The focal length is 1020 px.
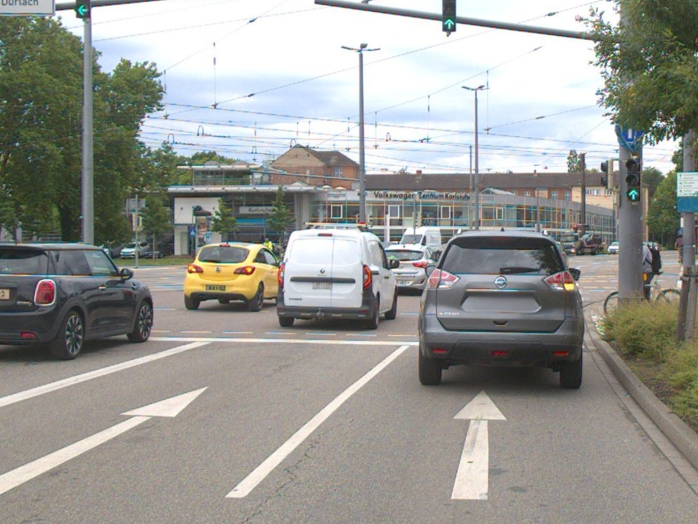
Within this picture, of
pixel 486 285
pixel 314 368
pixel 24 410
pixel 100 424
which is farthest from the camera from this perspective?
pixel 314 368

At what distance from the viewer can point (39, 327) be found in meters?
12.6

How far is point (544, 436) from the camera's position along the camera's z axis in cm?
827

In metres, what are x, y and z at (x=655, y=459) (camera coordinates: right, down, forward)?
(2.25, 1.39, 7.37)

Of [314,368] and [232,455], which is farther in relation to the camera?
[314,368]

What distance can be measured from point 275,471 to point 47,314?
6.41 metres

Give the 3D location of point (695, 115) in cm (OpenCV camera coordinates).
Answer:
(399, -160, 1144)

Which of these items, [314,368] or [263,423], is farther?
[314,368]

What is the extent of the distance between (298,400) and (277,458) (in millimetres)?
2869

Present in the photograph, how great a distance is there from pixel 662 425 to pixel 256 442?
3522 millimetres

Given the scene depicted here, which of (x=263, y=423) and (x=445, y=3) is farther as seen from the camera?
(x=445, y=3)

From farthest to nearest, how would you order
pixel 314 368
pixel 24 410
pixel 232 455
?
pixel 314 368 → pixel 24 410 → pixel 232 455

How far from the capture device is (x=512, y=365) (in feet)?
34.8

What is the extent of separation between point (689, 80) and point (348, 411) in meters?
4.45

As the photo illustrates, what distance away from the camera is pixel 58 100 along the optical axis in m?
80.4

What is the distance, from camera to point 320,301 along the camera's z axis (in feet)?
59.5

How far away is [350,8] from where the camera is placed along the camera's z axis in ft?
64.8

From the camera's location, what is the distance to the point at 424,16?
19687 millimetres

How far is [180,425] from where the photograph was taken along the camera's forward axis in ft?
29.4

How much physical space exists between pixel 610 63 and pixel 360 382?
476 cm

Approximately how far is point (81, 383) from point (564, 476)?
20.4 feet

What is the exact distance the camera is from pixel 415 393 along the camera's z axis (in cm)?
1070

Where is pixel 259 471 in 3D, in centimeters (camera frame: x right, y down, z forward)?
(-59, 133, 700)
